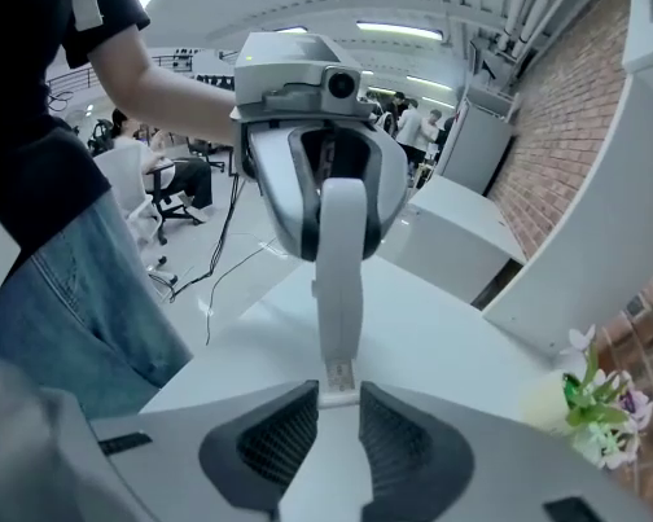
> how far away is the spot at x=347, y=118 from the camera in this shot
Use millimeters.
Approximately 126 millimeters.
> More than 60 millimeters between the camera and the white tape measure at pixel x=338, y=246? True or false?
True.
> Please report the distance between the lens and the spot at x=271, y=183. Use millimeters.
Approximately 84 millimeters.
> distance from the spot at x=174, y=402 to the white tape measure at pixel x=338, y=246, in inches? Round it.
Approximately 10 inches.
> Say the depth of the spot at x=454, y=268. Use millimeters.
Approximately 809 millimeters.
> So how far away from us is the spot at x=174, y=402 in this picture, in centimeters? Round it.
Approximately 16 centimeters.
